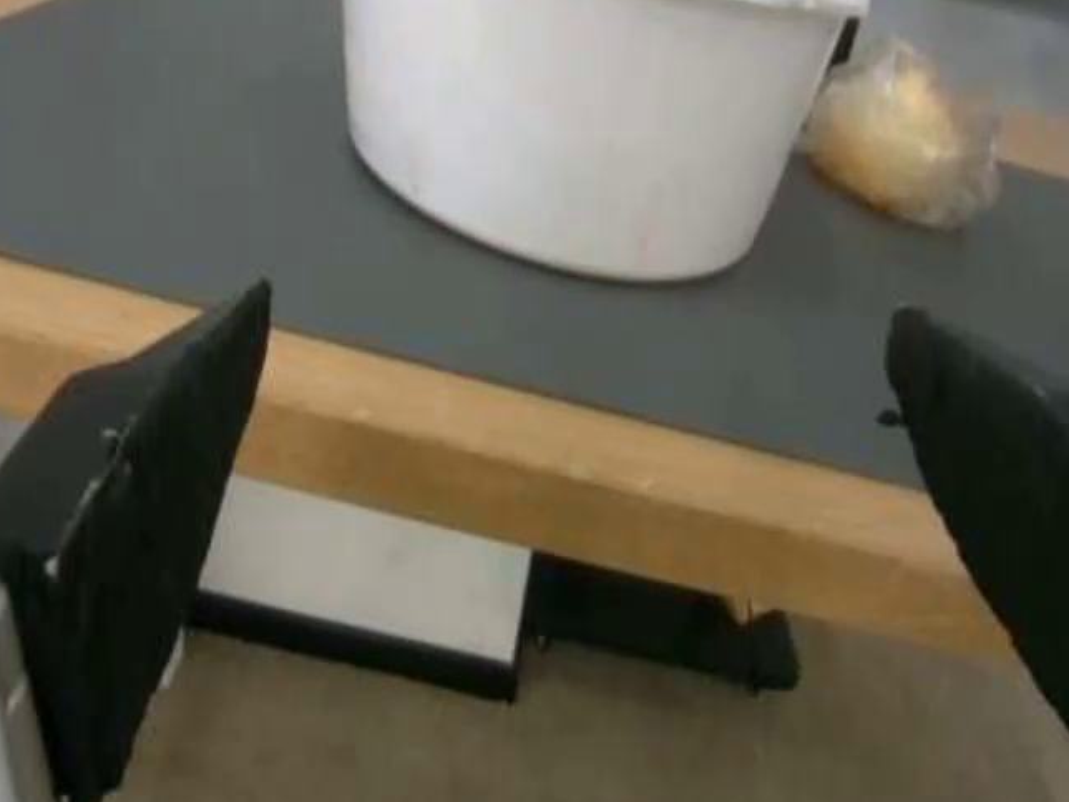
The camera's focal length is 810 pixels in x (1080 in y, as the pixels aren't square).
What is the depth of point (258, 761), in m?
1.03
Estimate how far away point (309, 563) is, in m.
1.12
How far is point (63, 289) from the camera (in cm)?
24.3
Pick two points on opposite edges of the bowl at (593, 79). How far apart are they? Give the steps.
True size ~ 18.2 cm
Edge pixels: (342, 0), (794, 142)
Size in pixels = sqrt((794 - 342)**2 + (142 - 0)**2) = 474 px
